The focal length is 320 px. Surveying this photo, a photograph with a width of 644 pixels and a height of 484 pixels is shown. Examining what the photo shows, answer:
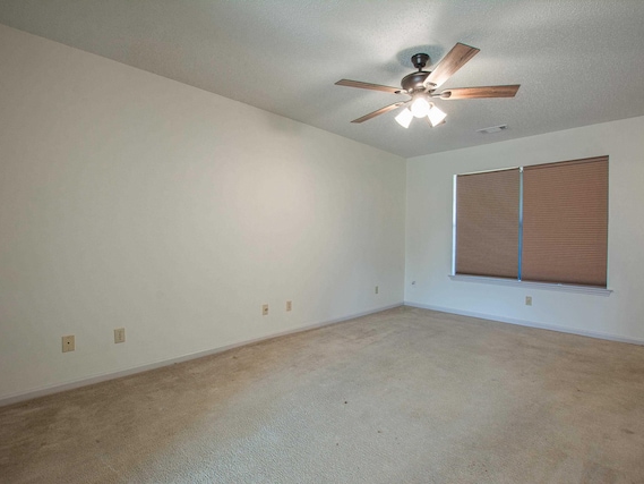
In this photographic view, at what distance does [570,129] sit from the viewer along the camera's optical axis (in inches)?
146

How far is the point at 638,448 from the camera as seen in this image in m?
1.65

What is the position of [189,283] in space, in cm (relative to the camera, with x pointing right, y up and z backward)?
(-120, -38, -298)

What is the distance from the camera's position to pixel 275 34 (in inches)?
83.1

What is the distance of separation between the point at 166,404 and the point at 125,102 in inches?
90.4

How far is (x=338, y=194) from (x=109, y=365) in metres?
3.02

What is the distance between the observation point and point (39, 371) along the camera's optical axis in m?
2.31

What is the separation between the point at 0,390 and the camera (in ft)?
7.18

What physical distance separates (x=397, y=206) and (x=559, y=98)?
2.64 meters

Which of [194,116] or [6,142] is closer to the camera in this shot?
[6,142]

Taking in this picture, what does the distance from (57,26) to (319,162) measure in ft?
8.44

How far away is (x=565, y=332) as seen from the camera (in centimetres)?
376

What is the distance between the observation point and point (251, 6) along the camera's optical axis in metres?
1.86

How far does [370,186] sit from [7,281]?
155 inches

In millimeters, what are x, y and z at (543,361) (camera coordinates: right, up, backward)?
(2077, -1110, -2887)

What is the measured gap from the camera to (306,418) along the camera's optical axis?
6.60 feet

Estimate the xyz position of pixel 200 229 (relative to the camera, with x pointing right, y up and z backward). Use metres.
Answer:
(-1.12, 0.12, -3.05)

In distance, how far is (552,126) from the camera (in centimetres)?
364

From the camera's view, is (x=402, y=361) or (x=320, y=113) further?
(x=320, y=113)

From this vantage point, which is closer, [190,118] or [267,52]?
[267,52]

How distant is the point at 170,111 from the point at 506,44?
2.68 metres

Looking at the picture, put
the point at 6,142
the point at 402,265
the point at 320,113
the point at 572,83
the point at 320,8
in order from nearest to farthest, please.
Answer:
the point at 320,8
the point at 6,142
the point at 572,83
the point at 320,113
the point at 402,265

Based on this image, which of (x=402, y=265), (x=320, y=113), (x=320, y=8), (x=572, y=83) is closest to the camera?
(x=320, y=8)
